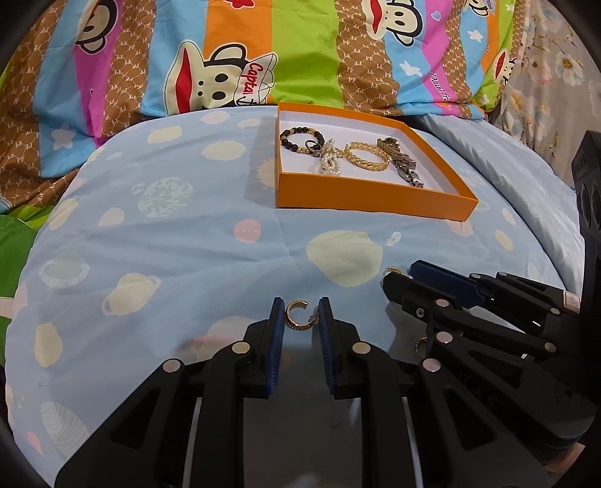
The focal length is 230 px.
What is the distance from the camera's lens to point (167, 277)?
0.13 meters

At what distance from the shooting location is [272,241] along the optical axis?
0.16 meters

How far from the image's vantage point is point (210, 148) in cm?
23.5

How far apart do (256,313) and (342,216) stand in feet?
0.34

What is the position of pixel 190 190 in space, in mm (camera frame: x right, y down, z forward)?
(-96, -46, 184)

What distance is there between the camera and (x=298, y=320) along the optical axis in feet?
0.41

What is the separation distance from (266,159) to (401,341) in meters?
0.21

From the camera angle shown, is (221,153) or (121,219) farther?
(221,153)

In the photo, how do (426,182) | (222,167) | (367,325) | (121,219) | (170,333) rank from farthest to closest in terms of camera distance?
(426,182), (222,167), (121,219), (367,325), (170,333)

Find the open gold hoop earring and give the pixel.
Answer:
(296, 316)

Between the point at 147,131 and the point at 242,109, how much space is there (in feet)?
0.53

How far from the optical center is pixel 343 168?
239 millimetres

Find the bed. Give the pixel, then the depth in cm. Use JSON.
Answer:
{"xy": [180, 240], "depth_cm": 14.9}

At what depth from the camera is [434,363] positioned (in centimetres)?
6.3

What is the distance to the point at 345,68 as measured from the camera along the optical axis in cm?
39.4

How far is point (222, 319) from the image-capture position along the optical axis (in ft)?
0.39

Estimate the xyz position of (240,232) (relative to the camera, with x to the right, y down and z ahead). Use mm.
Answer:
(-43, -8, 161)

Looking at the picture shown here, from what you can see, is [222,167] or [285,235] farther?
[222,167]

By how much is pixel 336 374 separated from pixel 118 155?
332mm
